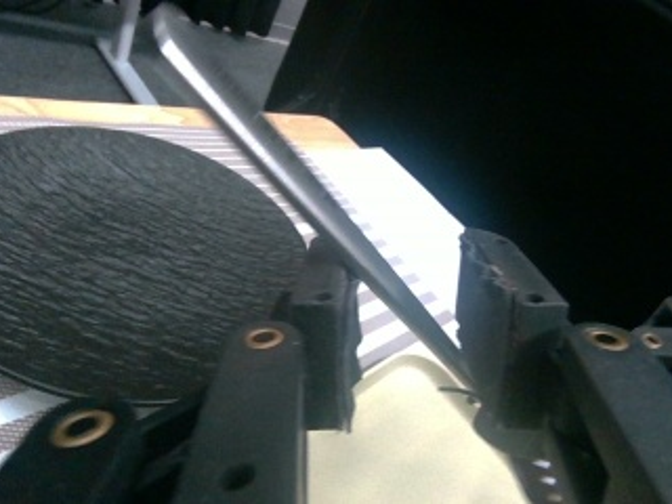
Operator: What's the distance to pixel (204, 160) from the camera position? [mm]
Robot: 347 mm
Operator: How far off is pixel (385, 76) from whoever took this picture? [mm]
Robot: 1239 mm
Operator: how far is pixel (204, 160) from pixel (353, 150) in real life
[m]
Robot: 0.242 m
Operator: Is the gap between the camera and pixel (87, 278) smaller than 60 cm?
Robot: yes
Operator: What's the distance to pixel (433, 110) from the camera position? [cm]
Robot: 117.2 cm
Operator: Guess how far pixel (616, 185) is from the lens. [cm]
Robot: 95.6 cm
